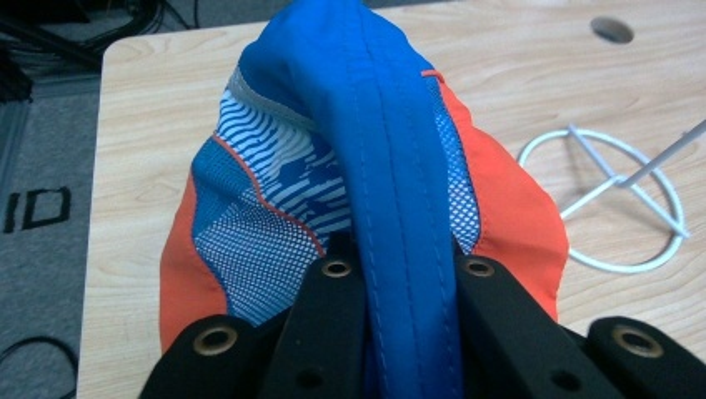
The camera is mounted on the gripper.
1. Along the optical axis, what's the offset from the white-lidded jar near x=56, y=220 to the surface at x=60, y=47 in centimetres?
This photo doesn't show any white-lidded jar.
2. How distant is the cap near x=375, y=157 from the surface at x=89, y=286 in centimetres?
~25.2 cm.
